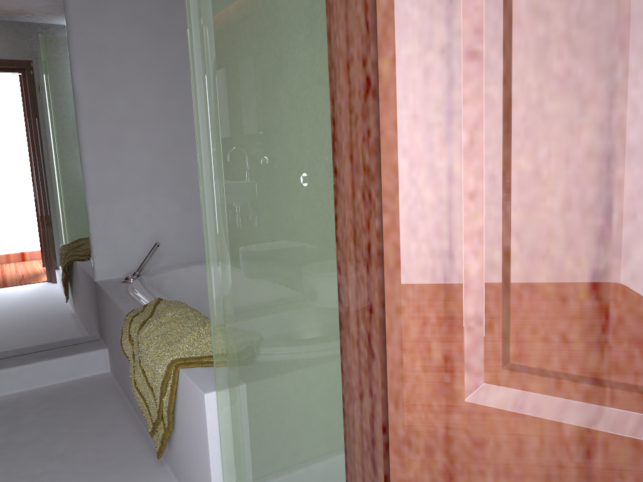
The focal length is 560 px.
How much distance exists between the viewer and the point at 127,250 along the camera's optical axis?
3066 mm

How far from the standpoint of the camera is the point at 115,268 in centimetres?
304

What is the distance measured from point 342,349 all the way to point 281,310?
0.40 metres

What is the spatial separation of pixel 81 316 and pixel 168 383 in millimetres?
1447

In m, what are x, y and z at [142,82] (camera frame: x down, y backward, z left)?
(-0.86, -3.01, 0.97)

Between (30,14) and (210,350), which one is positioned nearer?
(210,350)

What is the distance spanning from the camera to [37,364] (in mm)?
2730

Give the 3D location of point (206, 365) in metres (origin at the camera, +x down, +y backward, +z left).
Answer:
(0.38, -1.68, 0.35)

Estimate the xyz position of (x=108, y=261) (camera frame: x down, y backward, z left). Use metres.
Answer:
(0.11, -3.02, 1.16)

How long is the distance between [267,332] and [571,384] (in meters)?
0.81

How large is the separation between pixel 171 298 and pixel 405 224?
2612 millimetres

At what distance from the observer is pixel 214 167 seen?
139 centimetres

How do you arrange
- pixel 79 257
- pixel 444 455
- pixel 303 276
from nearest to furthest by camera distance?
pixel 444 455 < pixel 303 276 < pixel 79 257

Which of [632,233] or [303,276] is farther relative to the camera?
[303,276]

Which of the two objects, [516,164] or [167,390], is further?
[167,390]

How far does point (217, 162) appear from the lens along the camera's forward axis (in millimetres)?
1368

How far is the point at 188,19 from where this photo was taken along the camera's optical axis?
1.34m

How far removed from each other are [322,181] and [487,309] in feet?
1.57

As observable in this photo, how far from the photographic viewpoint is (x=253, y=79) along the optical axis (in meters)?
1.14

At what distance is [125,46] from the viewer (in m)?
2.95

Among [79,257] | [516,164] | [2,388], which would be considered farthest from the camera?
[79,257]

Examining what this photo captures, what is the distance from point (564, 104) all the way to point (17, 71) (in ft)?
9.43

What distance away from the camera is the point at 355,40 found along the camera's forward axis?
602mm
